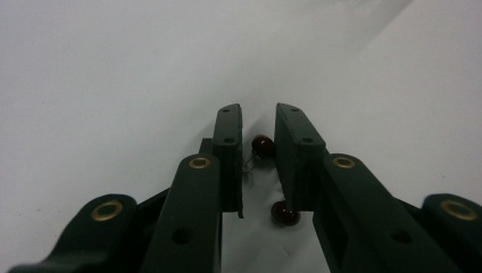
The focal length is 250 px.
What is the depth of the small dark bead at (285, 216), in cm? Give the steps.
Actual size ≈ 1.1 cm
Endpoints: (272, 206), (296, 224)
Apparent size = √((296 - 272)² + (224 - 206)²) = 30 px
Distance = focal length · actual size / apparent size = 250 · 1.1 / 30 = 9.2 cm
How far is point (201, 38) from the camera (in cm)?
13.4
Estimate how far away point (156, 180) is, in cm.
11.1
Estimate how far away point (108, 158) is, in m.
0.116
